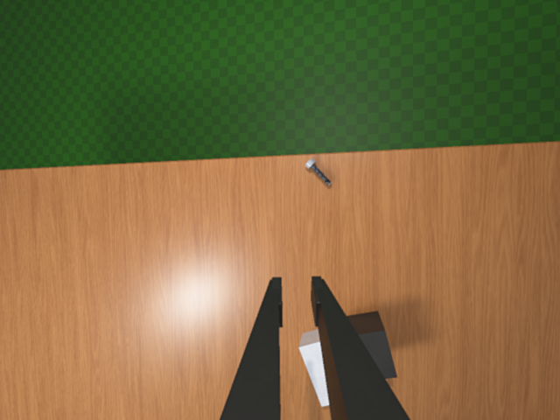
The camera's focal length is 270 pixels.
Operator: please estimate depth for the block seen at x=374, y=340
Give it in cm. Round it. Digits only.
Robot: 34
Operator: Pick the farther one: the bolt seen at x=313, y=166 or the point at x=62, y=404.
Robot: point at x=62, y=404
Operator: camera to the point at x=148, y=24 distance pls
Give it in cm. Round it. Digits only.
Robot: 117
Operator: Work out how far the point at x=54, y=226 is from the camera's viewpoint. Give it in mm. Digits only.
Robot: 506
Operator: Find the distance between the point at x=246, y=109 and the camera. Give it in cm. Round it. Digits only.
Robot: 110
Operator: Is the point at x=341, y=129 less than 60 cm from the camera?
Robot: No.
